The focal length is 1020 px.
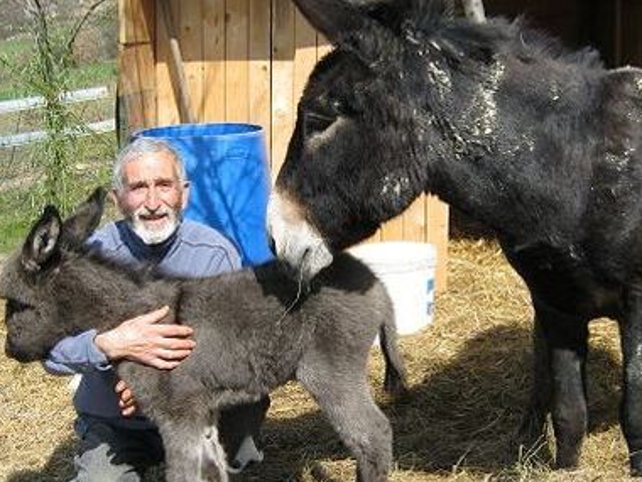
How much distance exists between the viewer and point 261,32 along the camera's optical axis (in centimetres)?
751

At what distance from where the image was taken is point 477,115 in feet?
11.6

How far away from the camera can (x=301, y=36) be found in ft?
24.3

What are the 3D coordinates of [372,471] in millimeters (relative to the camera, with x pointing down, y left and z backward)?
(829, -186, -3649)

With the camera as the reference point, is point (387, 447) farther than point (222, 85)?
No

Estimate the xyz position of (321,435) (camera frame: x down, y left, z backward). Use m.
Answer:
(1.01, 0.00, -5.26)

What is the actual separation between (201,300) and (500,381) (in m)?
2.66

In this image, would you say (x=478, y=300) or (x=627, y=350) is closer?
(x=627, y=350)

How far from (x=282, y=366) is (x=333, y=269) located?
1.32 feet

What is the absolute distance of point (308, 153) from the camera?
11.6ft

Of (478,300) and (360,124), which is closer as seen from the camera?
(360,124)

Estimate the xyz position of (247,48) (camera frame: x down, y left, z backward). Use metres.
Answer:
(-1.43, 0.55, -7.57)

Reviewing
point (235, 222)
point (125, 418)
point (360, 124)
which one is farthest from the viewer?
point (235, 222)

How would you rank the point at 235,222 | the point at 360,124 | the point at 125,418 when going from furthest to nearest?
1. the point at 235,222
2. the point at 125,418
3. the point at 360,124

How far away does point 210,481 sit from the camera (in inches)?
149

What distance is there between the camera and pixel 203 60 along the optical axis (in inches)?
304

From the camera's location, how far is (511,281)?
307 inches

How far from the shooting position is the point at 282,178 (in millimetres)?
3614

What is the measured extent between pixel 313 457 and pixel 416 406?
0.89 metres

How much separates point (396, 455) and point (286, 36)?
363 cm

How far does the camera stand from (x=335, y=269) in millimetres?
3784

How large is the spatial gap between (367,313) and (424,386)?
2.32m

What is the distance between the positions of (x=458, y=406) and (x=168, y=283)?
2302mm
